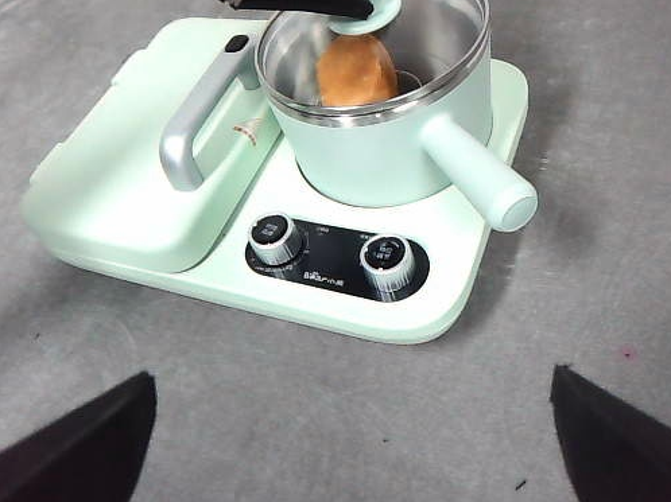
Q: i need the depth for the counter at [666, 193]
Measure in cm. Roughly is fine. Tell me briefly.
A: About 44 centimeters.
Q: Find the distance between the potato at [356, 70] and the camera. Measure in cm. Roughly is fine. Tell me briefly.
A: About 40 centimeters.
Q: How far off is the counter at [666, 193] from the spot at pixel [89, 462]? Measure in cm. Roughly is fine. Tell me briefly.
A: approx 45 centimeters
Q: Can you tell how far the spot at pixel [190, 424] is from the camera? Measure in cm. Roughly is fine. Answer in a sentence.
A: It's 43 centimeters away.
